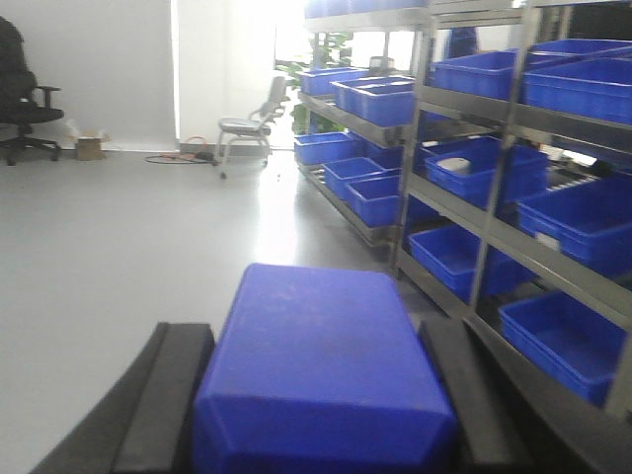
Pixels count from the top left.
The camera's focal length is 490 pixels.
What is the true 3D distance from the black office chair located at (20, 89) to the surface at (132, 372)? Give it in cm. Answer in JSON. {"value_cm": 454.2}
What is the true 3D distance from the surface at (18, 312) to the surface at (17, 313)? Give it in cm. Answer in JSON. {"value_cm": 0.8}
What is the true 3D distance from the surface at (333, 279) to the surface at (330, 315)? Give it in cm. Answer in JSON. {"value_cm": 1.6}
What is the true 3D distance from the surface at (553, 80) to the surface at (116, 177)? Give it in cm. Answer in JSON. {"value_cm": 330.0}
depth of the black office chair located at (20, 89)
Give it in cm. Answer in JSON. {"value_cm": 386.0}
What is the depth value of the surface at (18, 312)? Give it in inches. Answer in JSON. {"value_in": 78.7}
